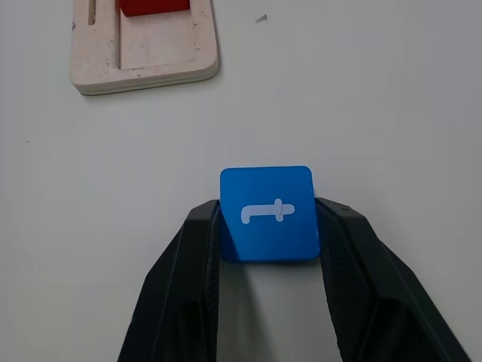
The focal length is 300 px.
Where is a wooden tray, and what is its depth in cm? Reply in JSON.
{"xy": [121, 53], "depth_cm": 11.8}
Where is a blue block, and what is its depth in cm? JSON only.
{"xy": [268, 209], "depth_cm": 9.0}
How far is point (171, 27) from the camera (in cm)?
12.3
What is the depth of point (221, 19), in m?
0.127
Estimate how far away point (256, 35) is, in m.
0.124
